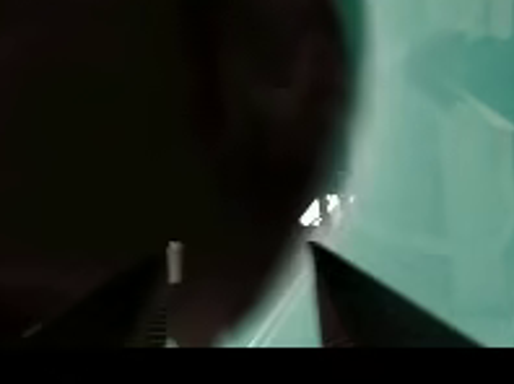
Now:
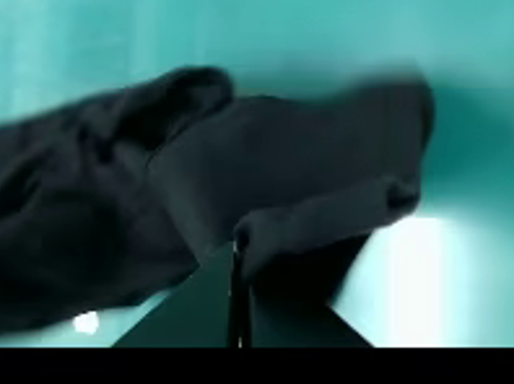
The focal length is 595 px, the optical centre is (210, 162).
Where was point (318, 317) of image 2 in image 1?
on the gripper
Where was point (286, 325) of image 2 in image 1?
on the gripper
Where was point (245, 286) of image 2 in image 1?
on the gripper
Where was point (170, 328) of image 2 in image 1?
on the gripper
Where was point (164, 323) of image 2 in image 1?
on the gripper
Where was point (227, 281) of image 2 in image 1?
on the gripper
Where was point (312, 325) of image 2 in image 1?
on the gripper
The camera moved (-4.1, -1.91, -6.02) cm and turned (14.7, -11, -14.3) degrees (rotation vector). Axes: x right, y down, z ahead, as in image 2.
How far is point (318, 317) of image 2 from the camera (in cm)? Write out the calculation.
In image 1: it moves with the camera, so can't triangulate
Depth by eye ≈ 11.4 cm
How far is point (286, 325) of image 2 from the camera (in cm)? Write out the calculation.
In image 1: it moves with the camera, so can't triangulate
Depth by eye ≈ 11.1 cm
